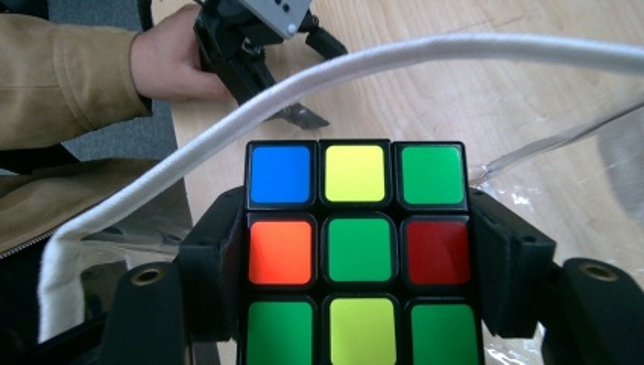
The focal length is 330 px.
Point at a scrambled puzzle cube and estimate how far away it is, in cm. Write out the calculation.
Position in the image: (357, 251)
Edge pixels: (243, 252), (471, 252)
Apparent size = 471 - 243 = 228 px
True size ≈ 5.4 cm
Distance = focal length × true size / apparent size = 330 × 5.4 / 228 = 7.8 cm
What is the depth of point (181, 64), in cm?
28.7
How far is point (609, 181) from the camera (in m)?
0.30
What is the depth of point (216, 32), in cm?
23.8
